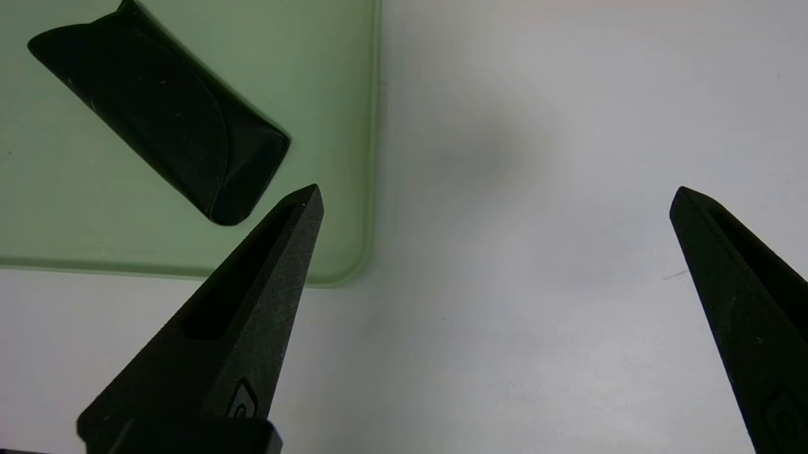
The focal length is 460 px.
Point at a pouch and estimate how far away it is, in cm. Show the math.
Position in the image: (162, 114)
Opposite edges: (78, 25), (264, 191)
Size in the image = √((264 − 78)² + (191 − 25)²) = 249 px
Physical size ≈ 16.3 cm
Distance = focal length × physical size / size in the image = 460 × 16.3 / 249 = 30.1 cm
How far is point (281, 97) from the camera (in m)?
0.318
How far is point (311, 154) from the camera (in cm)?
31.6
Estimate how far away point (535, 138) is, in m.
0.298
